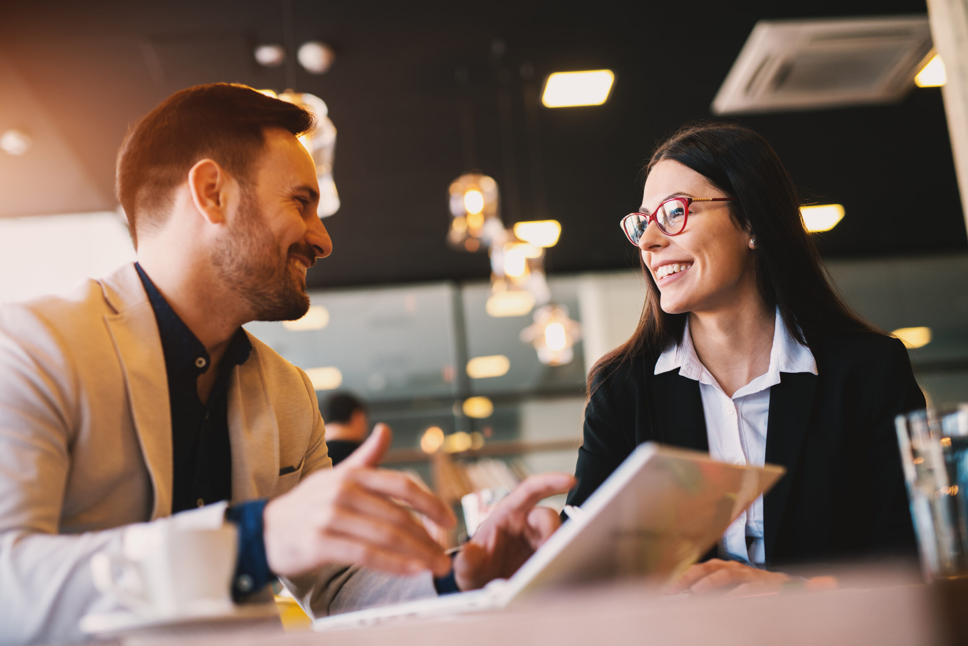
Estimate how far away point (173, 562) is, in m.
0.604
